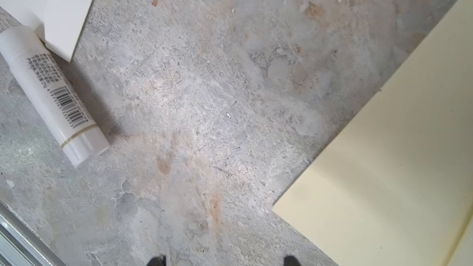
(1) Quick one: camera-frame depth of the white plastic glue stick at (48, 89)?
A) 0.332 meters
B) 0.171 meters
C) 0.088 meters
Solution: B
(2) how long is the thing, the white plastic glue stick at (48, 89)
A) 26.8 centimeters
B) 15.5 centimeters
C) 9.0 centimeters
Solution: C
